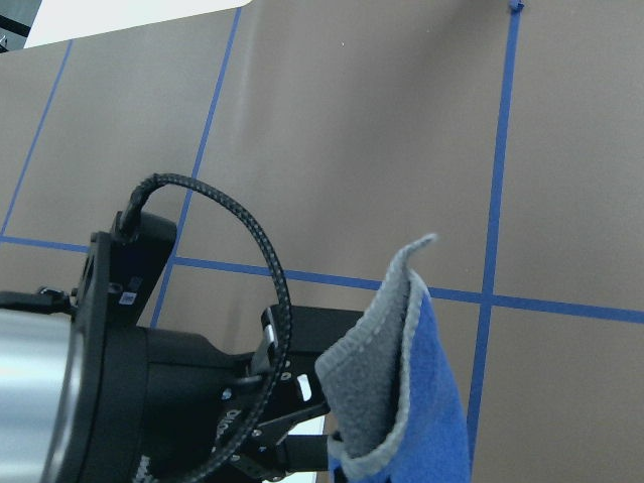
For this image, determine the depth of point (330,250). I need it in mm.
530 mm
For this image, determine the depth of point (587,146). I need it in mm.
444 mm
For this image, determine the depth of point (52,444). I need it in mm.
143 mm
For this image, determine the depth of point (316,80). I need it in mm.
613 mm
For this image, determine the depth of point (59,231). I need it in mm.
749 mm
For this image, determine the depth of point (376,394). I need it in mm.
132 mm
